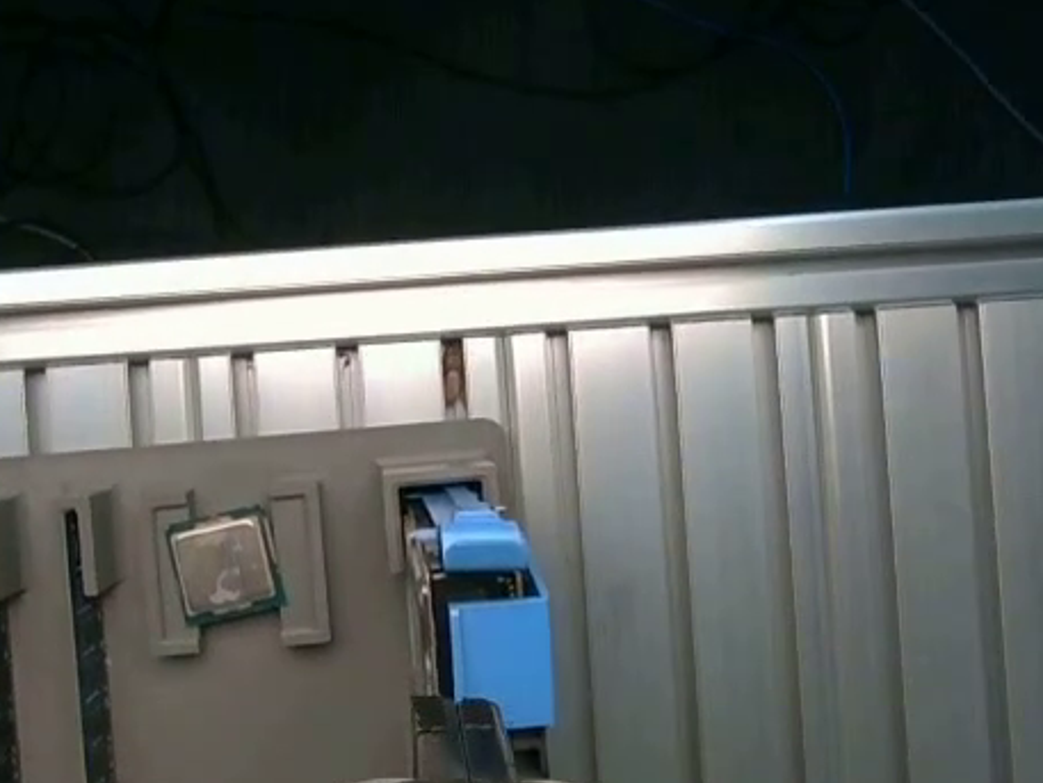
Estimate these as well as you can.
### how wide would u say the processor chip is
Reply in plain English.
Approximately 34 millimetres.

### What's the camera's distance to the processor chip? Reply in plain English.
Roughly 321 millimetres from the viewpoint.

